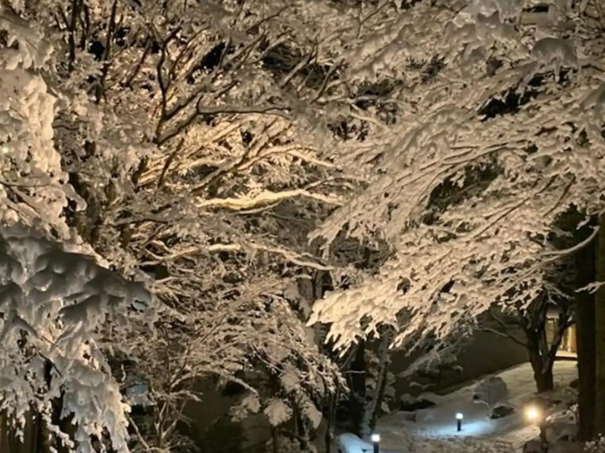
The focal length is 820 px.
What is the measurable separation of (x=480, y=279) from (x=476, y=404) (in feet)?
105

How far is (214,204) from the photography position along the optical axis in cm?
1315

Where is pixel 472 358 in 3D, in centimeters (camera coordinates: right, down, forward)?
(903, 710, 4436)

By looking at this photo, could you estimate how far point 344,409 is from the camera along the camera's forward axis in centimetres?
3380

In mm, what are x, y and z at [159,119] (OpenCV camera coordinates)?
(-2248, -1672, 12752)

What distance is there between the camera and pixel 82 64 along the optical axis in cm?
1181

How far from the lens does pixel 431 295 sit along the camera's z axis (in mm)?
8214

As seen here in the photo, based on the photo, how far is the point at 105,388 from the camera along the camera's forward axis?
4782 mm

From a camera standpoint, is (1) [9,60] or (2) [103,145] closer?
(1) [9,60]

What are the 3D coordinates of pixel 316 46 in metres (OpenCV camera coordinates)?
(0.18, -2.52, 11.58)

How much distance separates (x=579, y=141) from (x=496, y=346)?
38.5 m

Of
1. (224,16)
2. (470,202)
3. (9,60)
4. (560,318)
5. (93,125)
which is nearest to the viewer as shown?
(9,60)

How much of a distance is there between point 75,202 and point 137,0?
561cm

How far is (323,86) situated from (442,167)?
228 inches

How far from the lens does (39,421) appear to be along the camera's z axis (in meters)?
15.2

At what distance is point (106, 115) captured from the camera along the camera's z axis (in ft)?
37.3

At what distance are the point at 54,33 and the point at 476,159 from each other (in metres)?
7.49

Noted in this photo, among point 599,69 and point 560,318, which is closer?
point 599,69

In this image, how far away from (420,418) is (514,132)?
107ft

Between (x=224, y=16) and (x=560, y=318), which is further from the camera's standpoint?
(x=560, y=318)

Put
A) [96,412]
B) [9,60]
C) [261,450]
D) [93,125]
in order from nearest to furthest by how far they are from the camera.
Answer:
[96,412] → [9,60] → [93,125] → [261,450]

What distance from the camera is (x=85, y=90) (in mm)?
12276

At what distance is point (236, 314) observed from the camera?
14018 millimetres
